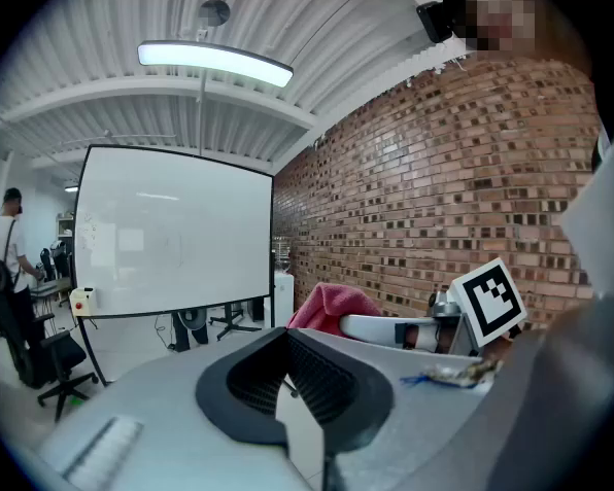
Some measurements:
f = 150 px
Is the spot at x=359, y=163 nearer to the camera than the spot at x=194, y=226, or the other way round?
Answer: The spot at x=194, y=226
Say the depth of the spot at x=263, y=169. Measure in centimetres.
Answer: 282.4 centimetres
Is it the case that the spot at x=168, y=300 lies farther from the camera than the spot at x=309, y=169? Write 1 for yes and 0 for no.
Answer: 0
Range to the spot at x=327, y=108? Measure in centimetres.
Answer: 147.3 centimetres
